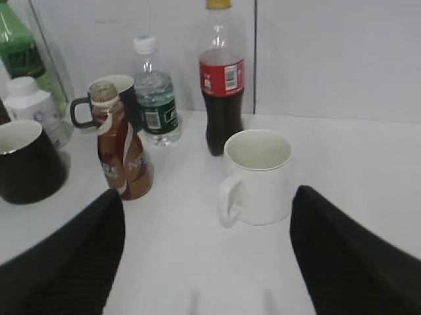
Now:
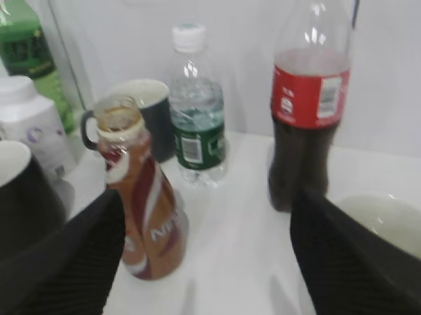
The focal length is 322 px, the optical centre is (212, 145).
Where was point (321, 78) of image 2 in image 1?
[224, 66]
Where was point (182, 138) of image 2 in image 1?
[146, 112]
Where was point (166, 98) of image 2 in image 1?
[132, 86]
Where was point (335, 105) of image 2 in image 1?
[235, 82]
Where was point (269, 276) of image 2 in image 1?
[205, 191]
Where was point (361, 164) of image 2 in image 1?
[272, 125]
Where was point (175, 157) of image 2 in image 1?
[142, 129]
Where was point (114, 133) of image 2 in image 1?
[102, 103]
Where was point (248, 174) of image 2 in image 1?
[195, 137]
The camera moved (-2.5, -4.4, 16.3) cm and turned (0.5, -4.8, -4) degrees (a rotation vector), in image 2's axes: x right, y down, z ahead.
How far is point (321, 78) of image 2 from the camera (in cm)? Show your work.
In image 1: (224, 66)
Lens distortion: small
Corrected for the turn = (224, 66) rotated by (-0.5, 4.8, 4) degrees = (257, 70)
Parallax in x = 257 - 321 = -64 px
Pixels from centre = 257 - 212 = 45 px
Depth = (focal length * move right - pixels from centre * move ahead) / parallax = (322 * (-2.5) - 45 * 16.3) / (-64) = (-805 - 733.5) / (-64) = -1538.5 / (-64) = 24.0 cm
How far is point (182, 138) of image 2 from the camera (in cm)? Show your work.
In image 1: (146, 112)
Lens distortion: small
Corrected for the turn = (146, 112) rotated by (-0.5, 4.8, 4) degrees = (176, 112)
Parallax in y = 112 - 138 = -26 px
Pixels from centre = 112 - 145 = -33 px
Depth = (focal length * move down - pixels from centre * move ahead) / parallax = (322 * (-4.4) - (-33) * 16.3) / (-26) = (-1416.8 - (-537.9)) / (-26) = -878.9 / (-26) = 33.8 cm
